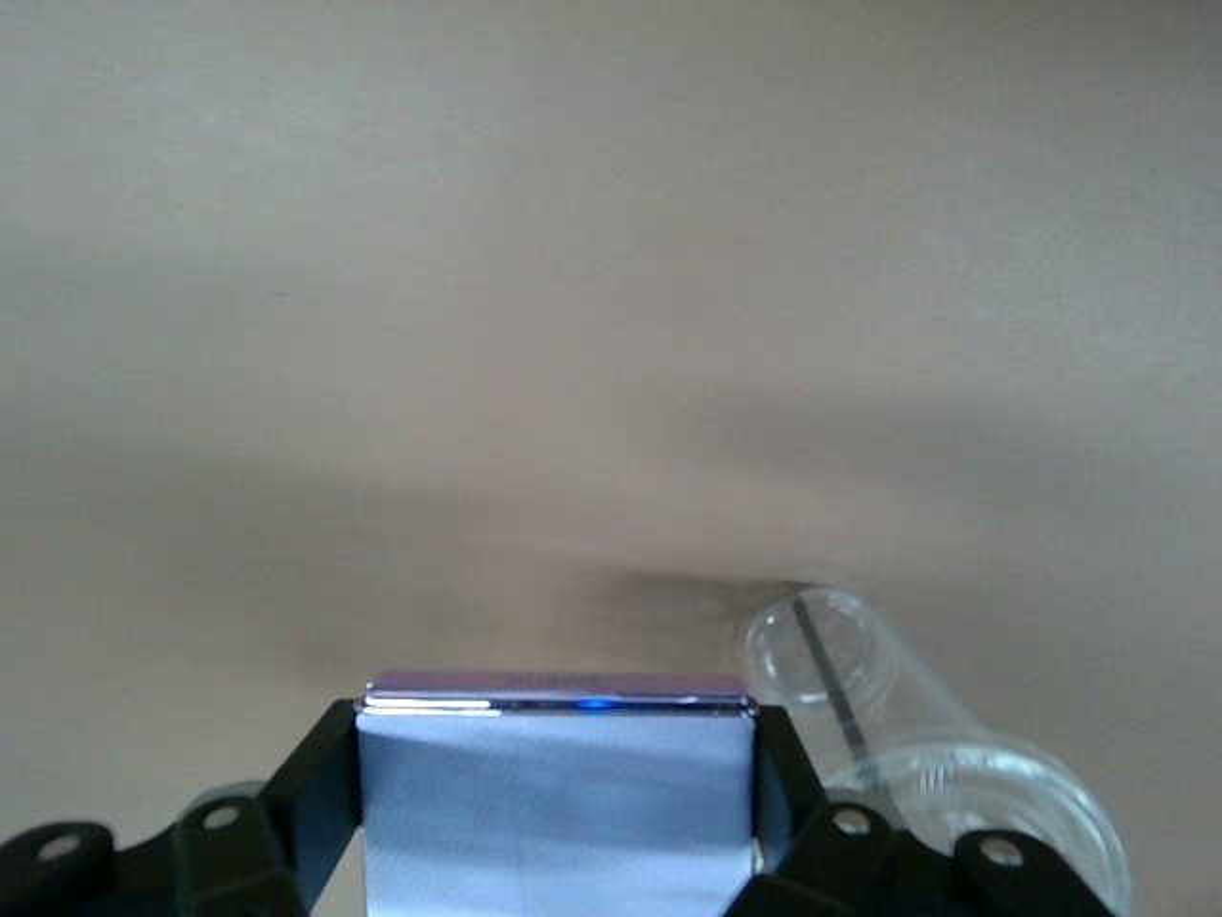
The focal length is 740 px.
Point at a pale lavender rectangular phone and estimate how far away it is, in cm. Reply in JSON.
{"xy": [527, 793], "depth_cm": 13.6}
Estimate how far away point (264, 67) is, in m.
0.274
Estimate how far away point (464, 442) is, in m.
0.307
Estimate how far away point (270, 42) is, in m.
0.272
